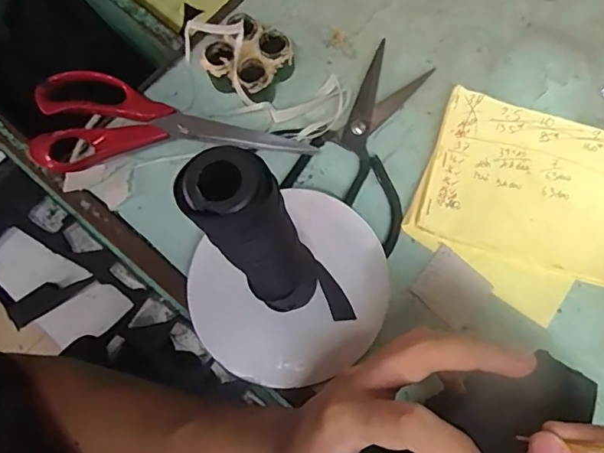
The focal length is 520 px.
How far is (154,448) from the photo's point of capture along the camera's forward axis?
35.7 centimetres

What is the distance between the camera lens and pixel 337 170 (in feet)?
1.29

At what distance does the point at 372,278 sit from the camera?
1.177ft

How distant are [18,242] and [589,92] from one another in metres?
0.72

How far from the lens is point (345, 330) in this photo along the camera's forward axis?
1.157 ft

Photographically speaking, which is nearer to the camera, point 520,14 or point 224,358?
point 224,358

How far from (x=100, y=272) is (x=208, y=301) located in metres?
0.40

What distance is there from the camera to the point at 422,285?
36.3cm

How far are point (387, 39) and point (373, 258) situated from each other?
187 mm

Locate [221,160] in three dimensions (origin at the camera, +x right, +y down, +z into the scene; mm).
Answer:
(-31, -26, 204)

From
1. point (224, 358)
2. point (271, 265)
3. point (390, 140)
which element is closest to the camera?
point (271, 265)

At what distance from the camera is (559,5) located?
16.42 inches

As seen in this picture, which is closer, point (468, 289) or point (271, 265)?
point (271, 265)

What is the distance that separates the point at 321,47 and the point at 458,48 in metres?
0.11

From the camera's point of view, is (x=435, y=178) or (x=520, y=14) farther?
(x=520, y=14)

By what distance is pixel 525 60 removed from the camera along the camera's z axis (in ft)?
1.30

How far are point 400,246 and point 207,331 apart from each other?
148 millimetres

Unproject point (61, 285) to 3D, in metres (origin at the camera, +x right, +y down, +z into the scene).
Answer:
(-0.321, 0.079, 0.717)

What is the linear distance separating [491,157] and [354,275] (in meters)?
0.14

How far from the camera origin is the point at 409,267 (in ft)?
1.21

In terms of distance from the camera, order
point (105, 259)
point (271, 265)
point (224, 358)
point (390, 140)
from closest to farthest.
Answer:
point (271, 265) < point (224, 358) < point (390, 140) < point (105, 259)

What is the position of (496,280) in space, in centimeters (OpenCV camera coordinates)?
(13.7, 3.8, 35.9)

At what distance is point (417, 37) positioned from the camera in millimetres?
420
